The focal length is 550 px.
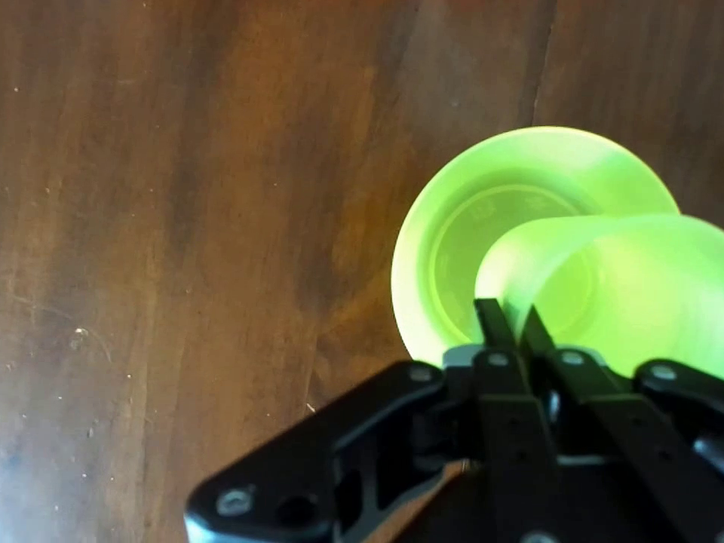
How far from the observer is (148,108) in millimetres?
262

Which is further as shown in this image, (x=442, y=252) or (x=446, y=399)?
(x=442, y=252)

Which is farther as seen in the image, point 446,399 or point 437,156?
point 437,156

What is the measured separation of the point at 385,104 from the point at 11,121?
17.0cm

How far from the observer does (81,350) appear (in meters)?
0.27

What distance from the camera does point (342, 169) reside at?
0.26 m

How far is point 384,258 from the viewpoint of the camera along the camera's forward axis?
264 millimetres

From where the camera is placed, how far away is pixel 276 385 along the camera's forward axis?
27.1cm

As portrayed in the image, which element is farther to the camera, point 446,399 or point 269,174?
point 269,174

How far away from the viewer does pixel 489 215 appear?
0.24 m

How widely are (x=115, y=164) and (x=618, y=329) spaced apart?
0.759 ft

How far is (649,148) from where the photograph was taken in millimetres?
256

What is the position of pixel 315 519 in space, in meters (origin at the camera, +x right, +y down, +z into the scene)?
(-0.007, 0.038, 0.086)

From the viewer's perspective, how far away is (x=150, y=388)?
0.897ft

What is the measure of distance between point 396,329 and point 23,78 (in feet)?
0.67

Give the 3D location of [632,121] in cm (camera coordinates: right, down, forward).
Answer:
(12.9, -7.2, 25.5)
